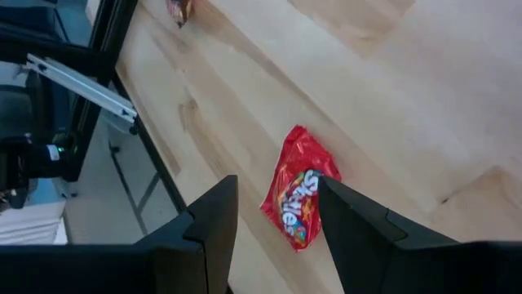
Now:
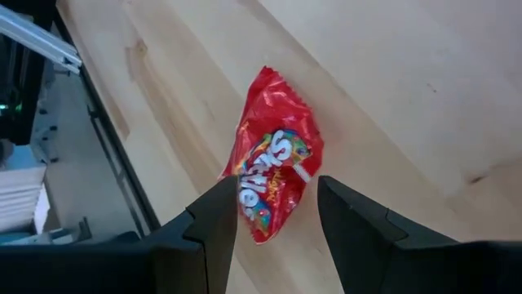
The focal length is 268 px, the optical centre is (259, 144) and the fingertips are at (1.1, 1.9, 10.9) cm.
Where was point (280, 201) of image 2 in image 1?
[312, 220]
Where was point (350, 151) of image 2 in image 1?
[360, 184]
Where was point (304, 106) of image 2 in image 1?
[326, 153]
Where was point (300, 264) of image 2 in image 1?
[328, 267]
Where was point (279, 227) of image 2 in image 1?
[312, 239]
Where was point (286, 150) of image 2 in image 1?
[316, 184]
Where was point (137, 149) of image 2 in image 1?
[189, 185]
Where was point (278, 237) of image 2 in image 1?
[311, 247]
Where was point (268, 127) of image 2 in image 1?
[301, 168]
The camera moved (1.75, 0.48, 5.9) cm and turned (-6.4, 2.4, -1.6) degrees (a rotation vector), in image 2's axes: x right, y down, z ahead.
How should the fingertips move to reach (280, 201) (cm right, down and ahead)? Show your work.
In image 1: (312, 220)
Lens distortion: small
With the camera's turn undone = (312, 220) rotated by (6.4, -2.4, 1.6) degrees = (298, 189)
Parallax in x = 298 - 280 = 18 px
Pixels from centre = 298 - 259 = 39 px
Depth = (focal length * move right - pixels from centre * move ahead) / parallax = (268 * 1.75 - 39 * 5.9) / 18 = (469 - 230.1) / 18 = 238.9 / 18 = 13.3 cm
Right of the camera = (x - centre x) * depth / focal length = (280 - 259) * 13.3 / 268 = 1.0 cm
Down from the camera = (y - centre y) * depth / focal length = (201 - 144) * 13.3 / 268 = 2.8 cm
From the fingertips = (right, down, depth) - fingertips = (1.0, 2.8, 13.3) - (1.1, 1.9, 10.9) = (-0.1, 0.9, 2.4) cm
Between the fingers? no
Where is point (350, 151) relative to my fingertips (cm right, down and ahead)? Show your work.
In image 1: (360, 184)
Lens distortion: small
With the camera's turn undone = (360, 184) rotated by (6.4, -2.4, 1.6) degrees = (346, 156)
Parallax in y = 156 - 151 = 5 px, too small to triangulate
Estimated depth ≈ 12.6 cm
Right of the camera = (x - centre x) * depth / focal length = (350 - 259) * 12.6 / 268 = 4.3 cm
Down from the camera = (y - centre y) * depth / focal length = (151 - 144) * 12.6 / 268 = 0.3 cm
From the fingertips = (right, down, depth) - fingertips = (4.3, 0.3, 12.6) - (1.1, 1.9, 10.9) = (3.2, -1.6, 1.7) cm
Between the fingers? no
